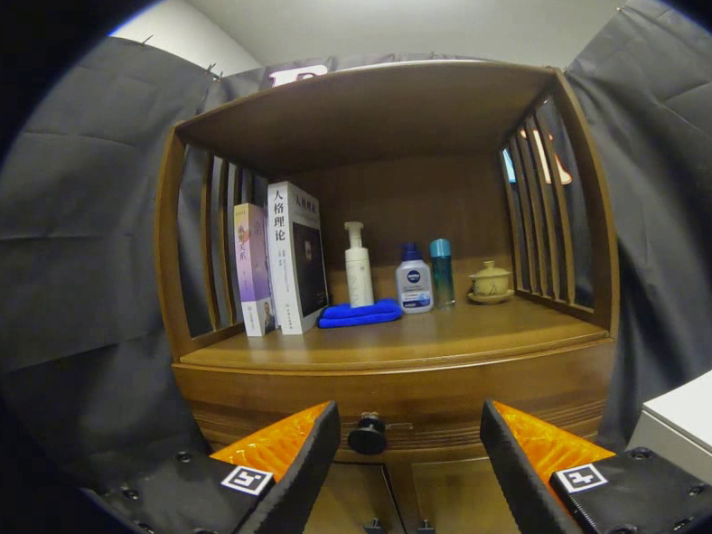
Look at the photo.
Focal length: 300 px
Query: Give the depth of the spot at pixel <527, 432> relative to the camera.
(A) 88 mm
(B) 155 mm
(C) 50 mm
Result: A
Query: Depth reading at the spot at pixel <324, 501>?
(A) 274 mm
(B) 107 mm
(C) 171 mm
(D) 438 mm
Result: A
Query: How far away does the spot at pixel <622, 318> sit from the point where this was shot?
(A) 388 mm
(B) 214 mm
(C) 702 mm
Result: C
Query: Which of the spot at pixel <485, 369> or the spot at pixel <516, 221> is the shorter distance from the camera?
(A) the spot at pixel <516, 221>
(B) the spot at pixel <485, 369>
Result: B
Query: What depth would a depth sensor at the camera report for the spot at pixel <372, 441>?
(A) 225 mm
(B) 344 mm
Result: A
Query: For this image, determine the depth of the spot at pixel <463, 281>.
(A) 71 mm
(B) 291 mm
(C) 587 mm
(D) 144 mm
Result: C
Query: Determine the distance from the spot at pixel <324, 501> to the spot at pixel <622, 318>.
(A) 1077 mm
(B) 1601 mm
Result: A
